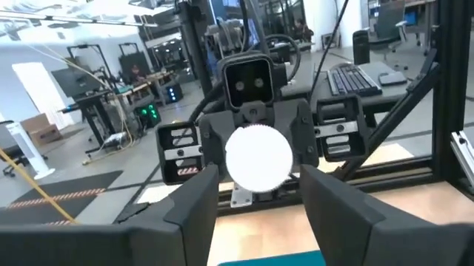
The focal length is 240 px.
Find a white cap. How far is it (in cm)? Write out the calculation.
Position in the image: (259, 154)
Edge pixels: (257, 124), (261, 192)
Size in pixels = √((261 - 257)² + (192 - 124)²) = 68 px
True size ≈ 2.7 cm
Depth = focal length × true size / size in pixels = 240 × 2.7 / 68 = 9.5 cm
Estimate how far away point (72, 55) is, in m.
4.45
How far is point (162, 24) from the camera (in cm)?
500.4
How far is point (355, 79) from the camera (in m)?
0.94
